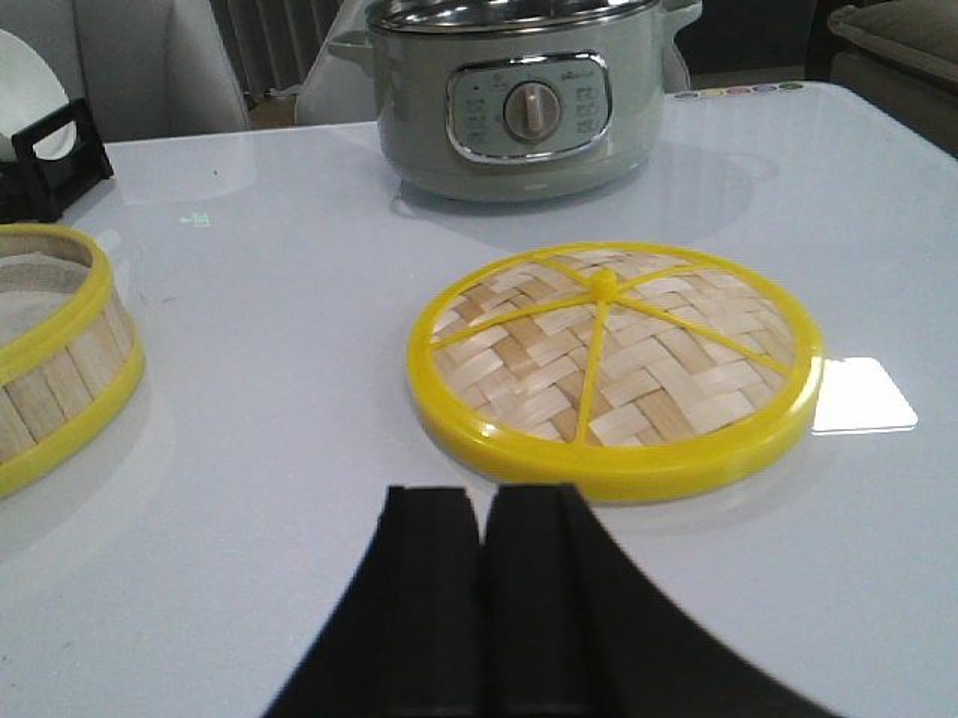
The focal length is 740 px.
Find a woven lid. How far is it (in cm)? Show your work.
Position in the image: (633, 373)
Edge pixels: (409, 372), (821, 372)
Size in pixels = 821 - 409 = 412 px
Actual size: about 20.4 cm
Distance = focal length * actual size / size in pixels = 740 * 20.4 / 412 = 36.6 cm
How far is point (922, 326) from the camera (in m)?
0.418
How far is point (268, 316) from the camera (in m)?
0.490
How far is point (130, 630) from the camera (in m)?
0.292
